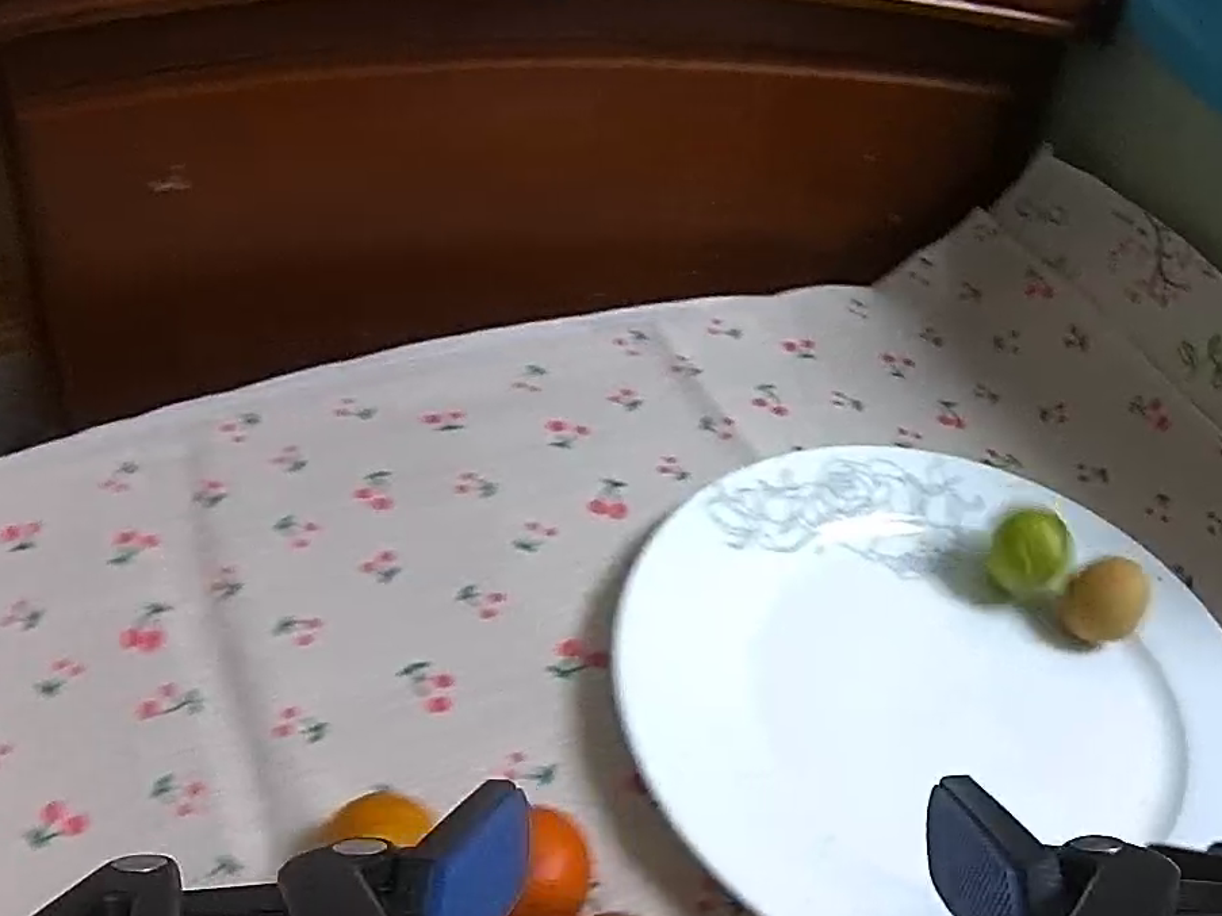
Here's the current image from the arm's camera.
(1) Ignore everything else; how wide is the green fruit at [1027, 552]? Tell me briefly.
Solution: Probably around 3.1 centimeters.
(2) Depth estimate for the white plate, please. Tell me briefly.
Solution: Close to 29.9 centimeters.
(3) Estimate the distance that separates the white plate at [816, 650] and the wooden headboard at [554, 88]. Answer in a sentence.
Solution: It comes to 23.4 centimeters.
